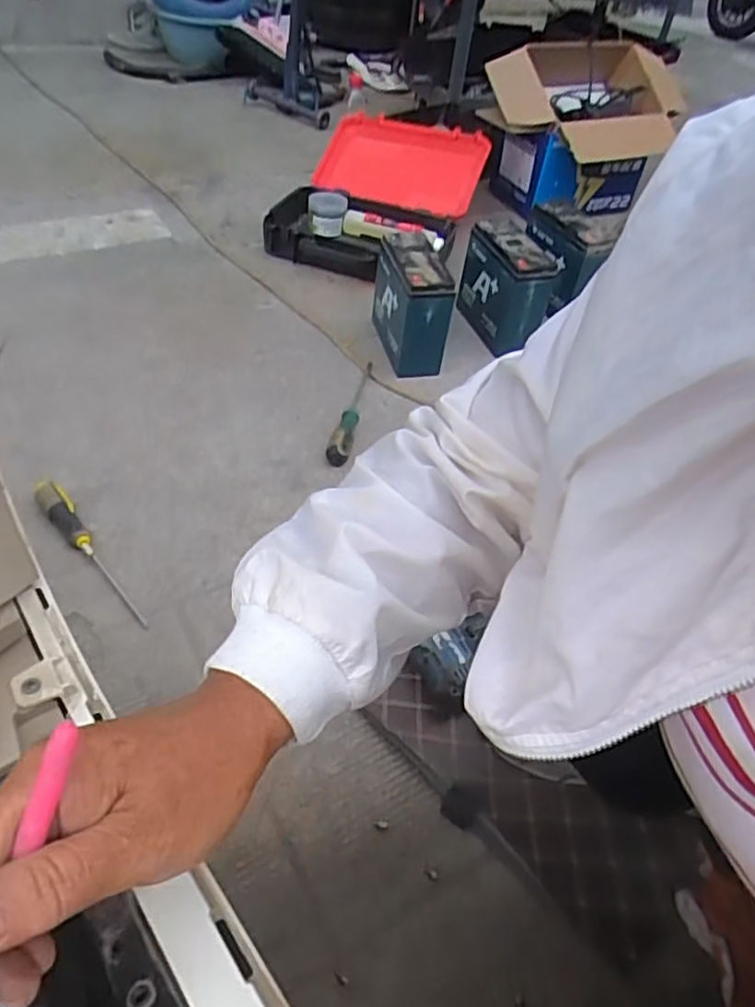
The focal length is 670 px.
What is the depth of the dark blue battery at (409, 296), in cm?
116.4
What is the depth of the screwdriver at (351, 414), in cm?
102.8
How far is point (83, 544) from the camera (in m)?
0.772
